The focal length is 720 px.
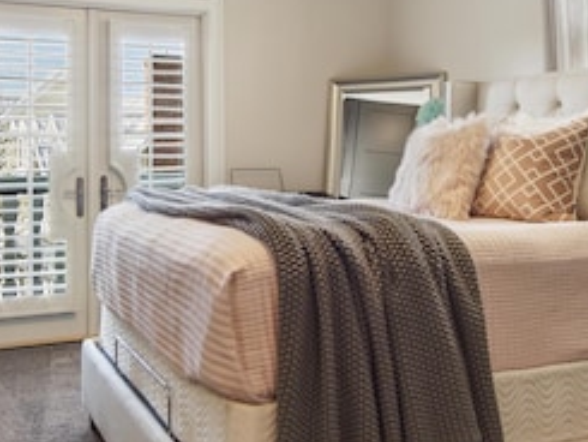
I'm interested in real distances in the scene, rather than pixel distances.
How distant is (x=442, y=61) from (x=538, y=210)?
6.64 feet

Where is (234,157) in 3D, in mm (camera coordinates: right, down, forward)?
(-369, -383, 4249)

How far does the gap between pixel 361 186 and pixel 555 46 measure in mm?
1331

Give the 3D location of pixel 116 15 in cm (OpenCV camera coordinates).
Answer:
(-101, -116, 390)

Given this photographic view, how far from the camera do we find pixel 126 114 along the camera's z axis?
156 inches

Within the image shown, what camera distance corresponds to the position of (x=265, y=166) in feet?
14.3

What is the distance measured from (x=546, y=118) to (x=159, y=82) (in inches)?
83.9

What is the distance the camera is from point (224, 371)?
155 cm

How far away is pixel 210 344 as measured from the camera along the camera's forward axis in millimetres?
1567

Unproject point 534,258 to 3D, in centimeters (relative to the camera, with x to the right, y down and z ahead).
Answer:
(59, 9, 187)

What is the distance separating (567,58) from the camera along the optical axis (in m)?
3.35

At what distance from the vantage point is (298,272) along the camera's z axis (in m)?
1.55

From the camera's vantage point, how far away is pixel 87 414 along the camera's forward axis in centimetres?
284

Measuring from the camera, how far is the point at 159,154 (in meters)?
4.07

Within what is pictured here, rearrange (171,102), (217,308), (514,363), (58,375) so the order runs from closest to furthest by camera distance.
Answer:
(217,308) → (514,363) → (58,375) → (171,102)

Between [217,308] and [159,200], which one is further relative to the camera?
[159,200]

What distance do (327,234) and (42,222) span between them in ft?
8.47

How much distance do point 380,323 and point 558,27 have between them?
7.58 ft

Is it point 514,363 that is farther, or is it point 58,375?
point 58,375

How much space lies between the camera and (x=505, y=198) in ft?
8.24

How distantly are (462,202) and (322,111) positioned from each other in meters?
2.05

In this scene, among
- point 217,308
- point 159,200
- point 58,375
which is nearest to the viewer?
point 217,308

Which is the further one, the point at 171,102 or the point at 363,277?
the point at 171,102
